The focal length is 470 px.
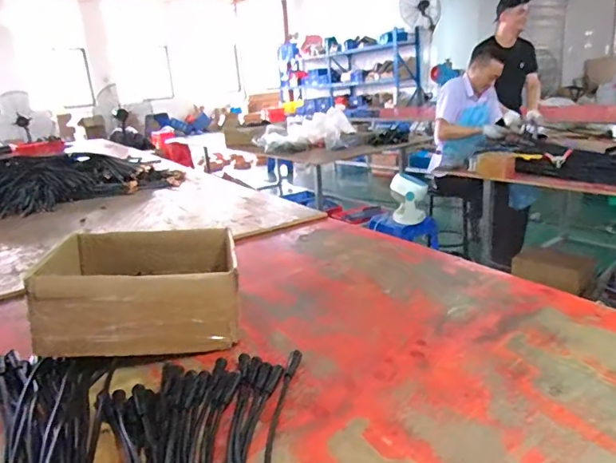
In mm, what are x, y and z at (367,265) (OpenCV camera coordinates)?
(172, 98, 1373)

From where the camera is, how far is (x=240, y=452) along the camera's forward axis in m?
0.721

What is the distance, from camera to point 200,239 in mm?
1315

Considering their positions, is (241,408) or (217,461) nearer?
(217,461)

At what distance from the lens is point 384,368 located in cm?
89.5

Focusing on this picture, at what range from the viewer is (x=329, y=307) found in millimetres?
1182

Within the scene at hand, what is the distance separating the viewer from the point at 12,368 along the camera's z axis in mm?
955

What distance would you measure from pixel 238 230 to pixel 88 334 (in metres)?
0.997

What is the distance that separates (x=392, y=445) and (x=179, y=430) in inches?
13.37

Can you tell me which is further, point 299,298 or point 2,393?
point 299,298

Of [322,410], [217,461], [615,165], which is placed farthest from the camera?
[615,165]

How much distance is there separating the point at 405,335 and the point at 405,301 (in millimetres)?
160

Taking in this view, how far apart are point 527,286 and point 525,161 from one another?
161.2 centimetres

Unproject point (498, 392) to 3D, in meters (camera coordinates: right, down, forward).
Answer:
(0.322, 0.272, 0.803)

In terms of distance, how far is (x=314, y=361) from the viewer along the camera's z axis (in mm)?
940

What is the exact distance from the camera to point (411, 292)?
119.4 cm

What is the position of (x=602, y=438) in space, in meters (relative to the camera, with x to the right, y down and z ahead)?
(0.425, 0.299, 0.686)

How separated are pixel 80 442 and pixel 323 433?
15.23 inches

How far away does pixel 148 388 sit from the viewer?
34.60 inches

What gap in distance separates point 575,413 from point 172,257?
101.6 centimetres

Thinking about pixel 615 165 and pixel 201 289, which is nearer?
pixel 201 289

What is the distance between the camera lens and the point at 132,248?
1.304m

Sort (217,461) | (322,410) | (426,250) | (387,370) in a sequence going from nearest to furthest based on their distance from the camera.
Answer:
(217,461) < (322,410) < (387,370) < (426,250)
